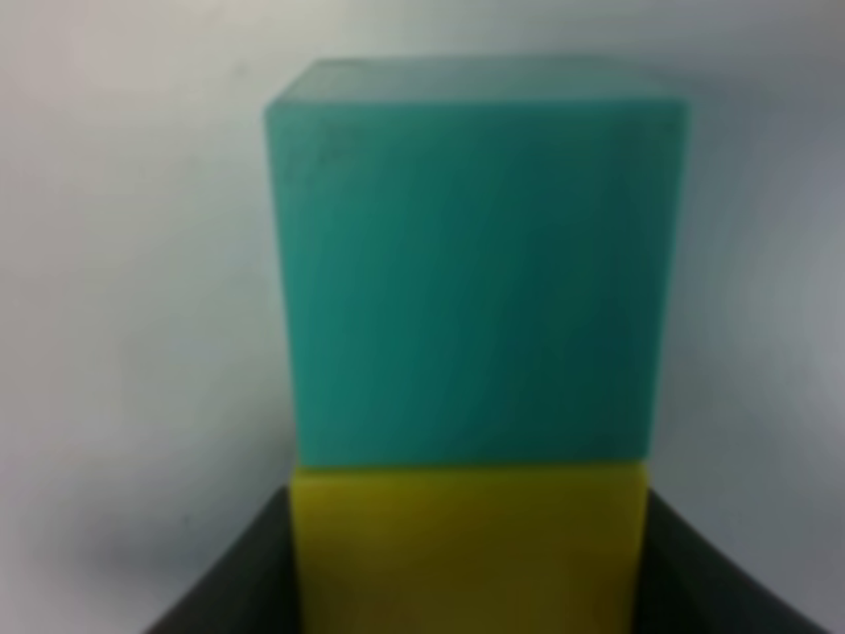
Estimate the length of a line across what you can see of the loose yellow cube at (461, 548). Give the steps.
True size ≈ 4.5 cm
Edge pixels: (296, 548), (641, 548)
Size in the image = 641 − 296 = 345 px
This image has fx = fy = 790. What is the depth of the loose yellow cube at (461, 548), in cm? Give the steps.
Distance from the camera = focal length × true size ÷ size in the image = 790 × 4.5 ÷ 345 = 10.3 cm
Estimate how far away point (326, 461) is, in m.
0.10
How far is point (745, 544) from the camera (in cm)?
10.9
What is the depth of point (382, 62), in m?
0.11
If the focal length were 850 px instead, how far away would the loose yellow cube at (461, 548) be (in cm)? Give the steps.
Distance from the camera = focal length × true size ÷ size in the image = 850 × 4.5 ÷ 345 = 11.1 cm
